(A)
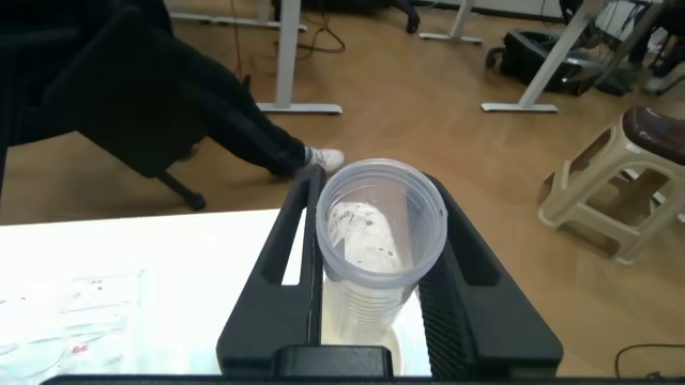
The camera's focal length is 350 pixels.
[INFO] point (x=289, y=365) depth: 0.2 feet
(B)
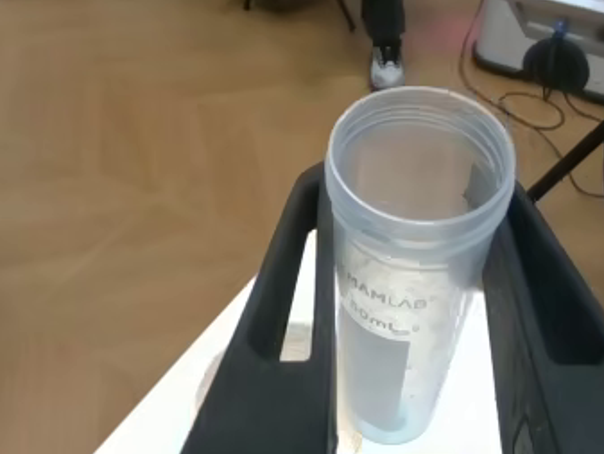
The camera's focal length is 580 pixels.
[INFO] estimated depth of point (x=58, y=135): 5.6 feet
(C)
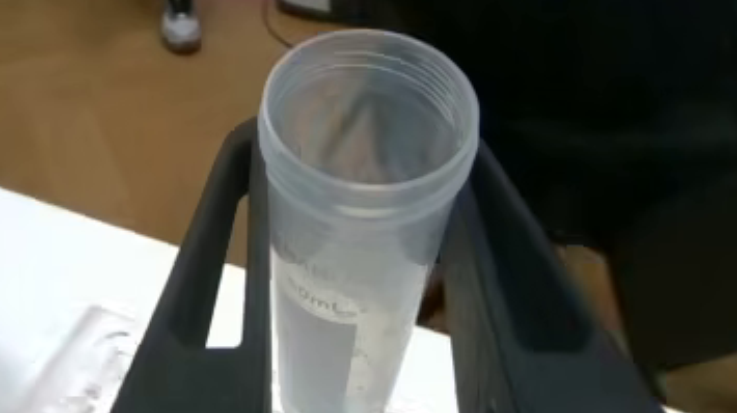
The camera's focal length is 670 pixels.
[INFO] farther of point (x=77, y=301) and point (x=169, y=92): point (x=169, y=92)
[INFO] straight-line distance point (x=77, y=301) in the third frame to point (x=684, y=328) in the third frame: 2.1 feet
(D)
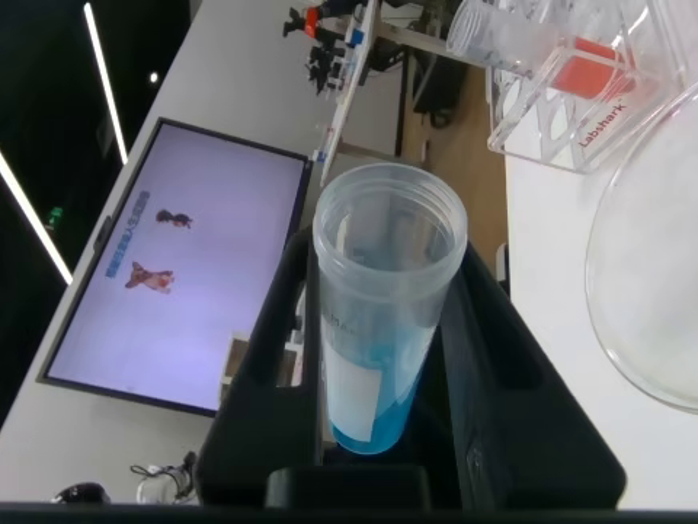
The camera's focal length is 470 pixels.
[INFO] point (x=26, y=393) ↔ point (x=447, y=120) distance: 10.1 feet
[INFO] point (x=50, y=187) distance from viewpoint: 12.9 feet
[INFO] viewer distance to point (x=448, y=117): 10.1 feet
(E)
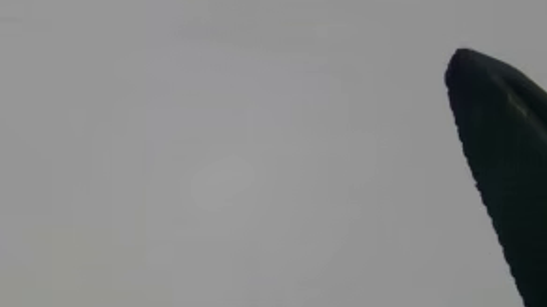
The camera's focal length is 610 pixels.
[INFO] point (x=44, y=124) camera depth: 0.9 feet
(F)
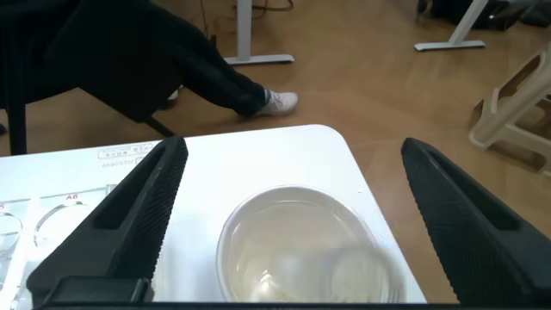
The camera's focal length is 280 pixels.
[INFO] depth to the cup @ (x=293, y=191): 0.5 feet
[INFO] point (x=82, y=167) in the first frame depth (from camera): 4.1 feet
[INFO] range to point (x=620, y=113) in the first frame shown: 7.8 feet
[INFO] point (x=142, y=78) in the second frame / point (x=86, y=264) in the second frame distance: 2.5 feet
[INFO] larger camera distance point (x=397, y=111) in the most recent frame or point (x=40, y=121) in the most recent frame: point (x=397, y=111) in the most recent frame
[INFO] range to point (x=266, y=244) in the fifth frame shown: 0.9 feet
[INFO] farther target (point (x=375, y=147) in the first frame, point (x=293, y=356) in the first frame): point (x=375, y=147) in the first frame
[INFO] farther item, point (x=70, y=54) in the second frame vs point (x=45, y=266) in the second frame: point (x=70, y=54) in the second frame
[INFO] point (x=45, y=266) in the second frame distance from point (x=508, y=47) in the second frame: 4.8 feet
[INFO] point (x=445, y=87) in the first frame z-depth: 7.1 feet
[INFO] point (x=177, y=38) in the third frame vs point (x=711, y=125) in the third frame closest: point (x=711, y=125) in the third frame
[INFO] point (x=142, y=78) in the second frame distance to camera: 6.2 feet
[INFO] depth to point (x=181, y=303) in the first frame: 0.8 feet
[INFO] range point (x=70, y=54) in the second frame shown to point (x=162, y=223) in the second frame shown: 3.1 feet
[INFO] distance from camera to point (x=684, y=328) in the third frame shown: 2.5 feet
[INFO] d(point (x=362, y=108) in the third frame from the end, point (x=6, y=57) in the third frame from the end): 9.6 feet
